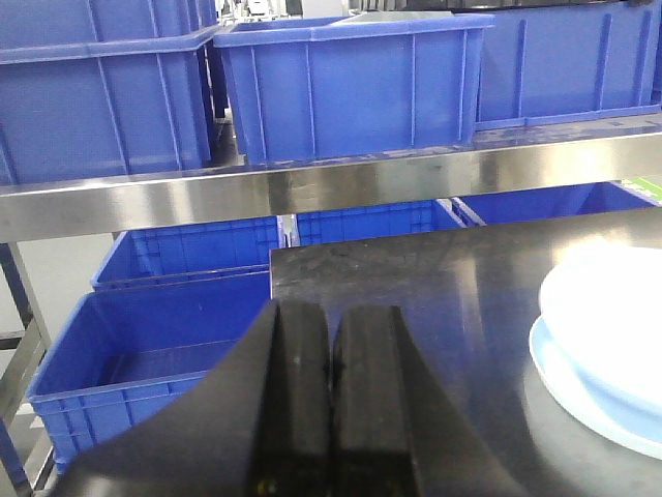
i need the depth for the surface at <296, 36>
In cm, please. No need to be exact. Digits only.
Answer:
62
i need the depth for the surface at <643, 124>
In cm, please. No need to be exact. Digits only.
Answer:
73
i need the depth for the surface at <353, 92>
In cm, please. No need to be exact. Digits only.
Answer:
66
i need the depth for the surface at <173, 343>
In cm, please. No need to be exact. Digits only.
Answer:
123
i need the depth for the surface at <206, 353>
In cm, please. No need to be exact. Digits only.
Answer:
121
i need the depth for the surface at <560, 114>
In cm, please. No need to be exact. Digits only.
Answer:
80
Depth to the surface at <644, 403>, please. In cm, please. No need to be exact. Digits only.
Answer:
32
